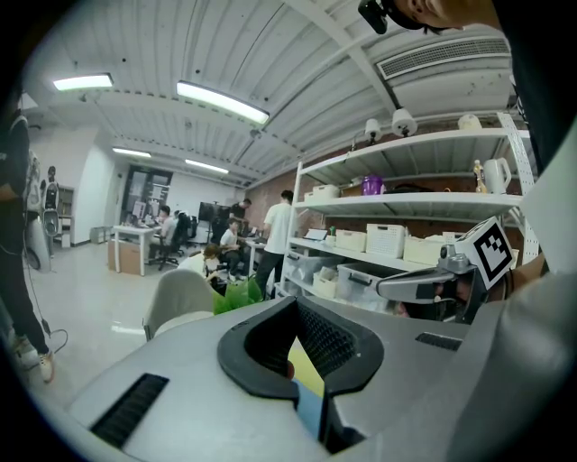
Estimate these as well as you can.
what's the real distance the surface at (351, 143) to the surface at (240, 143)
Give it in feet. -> About 8.0 feet.
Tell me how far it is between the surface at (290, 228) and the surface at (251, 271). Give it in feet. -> About 4.7 feet.
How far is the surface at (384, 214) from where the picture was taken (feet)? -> About 4.2 feet.
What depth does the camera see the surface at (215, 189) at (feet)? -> About 15.4 feet.
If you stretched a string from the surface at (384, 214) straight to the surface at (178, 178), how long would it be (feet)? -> About 19.4 feet.
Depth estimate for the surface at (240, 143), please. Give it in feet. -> About 9.1 feet.
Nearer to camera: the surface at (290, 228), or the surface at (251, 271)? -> The surface at (290, 228).
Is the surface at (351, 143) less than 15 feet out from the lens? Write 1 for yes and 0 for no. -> 1
